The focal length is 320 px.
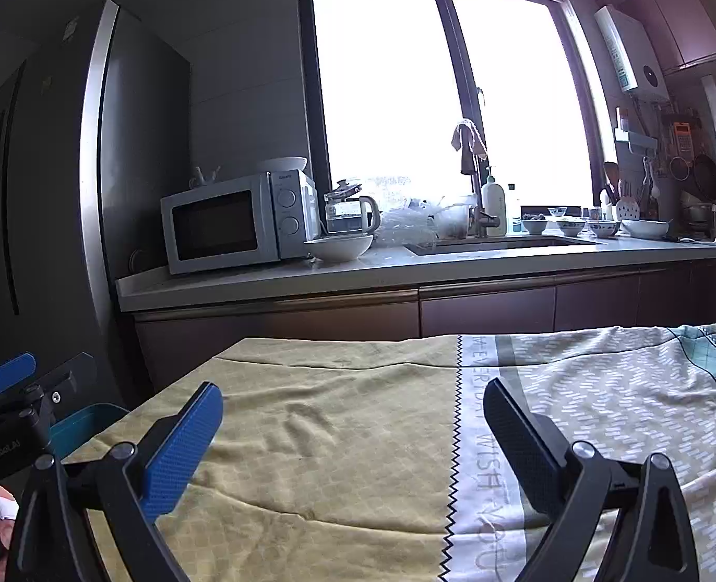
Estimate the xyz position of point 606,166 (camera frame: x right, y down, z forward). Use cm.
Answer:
(111.0, -56.0, 102.8)

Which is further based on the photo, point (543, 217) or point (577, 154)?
point (577, 154)

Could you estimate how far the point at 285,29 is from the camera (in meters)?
1.001

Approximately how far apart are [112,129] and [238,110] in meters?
0.571

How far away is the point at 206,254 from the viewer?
0.851 meters

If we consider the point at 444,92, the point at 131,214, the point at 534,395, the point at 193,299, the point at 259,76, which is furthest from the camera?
the point at 444,92

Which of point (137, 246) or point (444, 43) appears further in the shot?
point (444, 43)

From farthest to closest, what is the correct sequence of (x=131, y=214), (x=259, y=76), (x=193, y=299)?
(x=259, y=76) → (x=131, y=214) → (x=193, y=299)

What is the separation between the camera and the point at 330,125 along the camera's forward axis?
123.6 centimetres

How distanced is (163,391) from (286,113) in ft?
3.624

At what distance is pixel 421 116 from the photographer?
1211 millimetres

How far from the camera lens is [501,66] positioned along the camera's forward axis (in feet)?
3.737

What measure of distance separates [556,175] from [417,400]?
1.461m

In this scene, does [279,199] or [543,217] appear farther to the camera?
[543,217]

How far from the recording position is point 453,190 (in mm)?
1266

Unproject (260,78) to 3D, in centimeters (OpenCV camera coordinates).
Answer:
(-39.1, -86.5, 104.9)

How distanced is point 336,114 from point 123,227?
95.8cm

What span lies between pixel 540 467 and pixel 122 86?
1147mm

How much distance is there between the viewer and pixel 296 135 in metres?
1.106

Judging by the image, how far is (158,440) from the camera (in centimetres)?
7.0

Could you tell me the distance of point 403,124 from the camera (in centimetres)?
122.3

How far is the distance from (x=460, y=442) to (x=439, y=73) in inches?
57.28

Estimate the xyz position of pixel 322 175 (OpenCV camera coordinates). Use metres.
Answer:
(-0.142, -0.474, 1.246)
